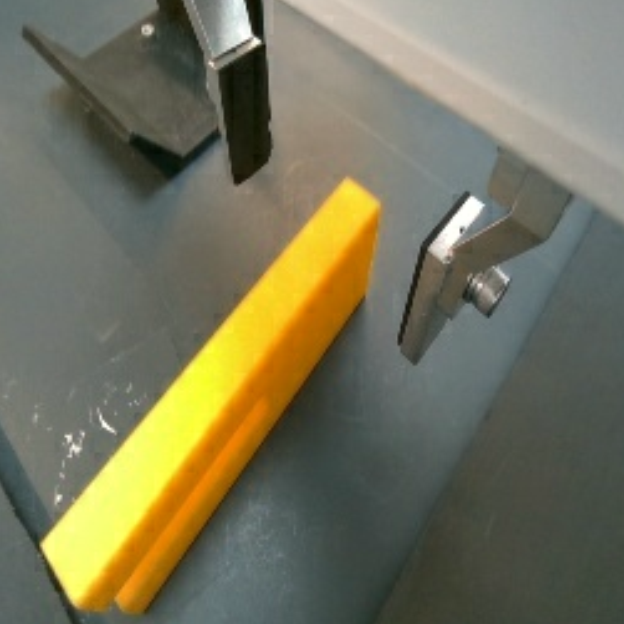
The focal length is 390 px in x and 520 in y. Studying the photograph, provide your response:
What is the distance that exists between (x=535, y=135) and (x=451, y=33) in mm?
19

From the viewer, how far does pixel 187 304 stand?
208 mm

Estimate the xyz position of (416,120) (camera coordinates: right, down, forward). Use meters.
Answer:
(0.072, -0.100, 0.269)

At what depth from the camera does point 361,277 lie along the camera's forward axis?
0.189 meters

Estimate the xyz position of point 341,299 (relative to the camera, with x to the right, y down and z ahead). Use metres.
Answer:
(0.014, -0.004, 0.180)

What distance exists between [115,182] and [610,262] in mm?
280

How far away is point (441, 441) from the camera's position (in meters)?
0.180

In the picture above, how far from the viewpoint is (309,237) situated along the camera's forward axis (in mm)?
159

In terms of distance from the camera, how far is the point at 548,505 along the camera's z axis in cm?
13.2

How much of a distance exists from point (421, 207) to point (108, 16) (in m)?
0.286

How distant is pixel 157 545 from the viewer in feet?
0.444

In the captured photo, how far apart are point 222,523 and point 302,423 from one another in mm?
48

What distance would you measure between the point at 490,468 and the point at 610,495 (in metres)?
0.040

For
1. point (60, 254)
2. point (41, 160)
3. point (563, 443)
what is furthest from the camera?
point (41, 160)

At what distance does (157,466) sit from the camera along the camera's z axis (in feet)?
0.401

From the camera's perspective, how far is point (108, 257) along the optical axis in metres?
0.220

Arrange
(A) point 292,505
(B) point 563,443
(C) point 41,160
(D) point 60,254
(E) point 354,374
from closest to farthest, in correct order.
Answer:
(B) point 563,443 → (A) point 292,505 → (E) point 354,374 → (D) point 60,254 → (C) point 41,160

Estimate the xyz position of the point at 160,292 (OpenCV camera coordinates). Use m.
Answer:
(-0.083, -0.008, 0.211)

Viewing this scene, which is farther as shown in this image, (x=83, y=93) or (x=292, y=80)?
(x=292, y=80)

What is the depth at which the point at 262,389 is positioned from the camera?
0.486ft

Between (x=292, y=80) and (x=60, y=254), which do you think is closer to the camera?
(x=60, y=254)

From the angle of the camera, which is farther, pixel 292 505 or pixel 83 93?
pixel 83 93

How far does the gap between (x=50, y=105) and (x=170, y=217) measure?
0.129 metres
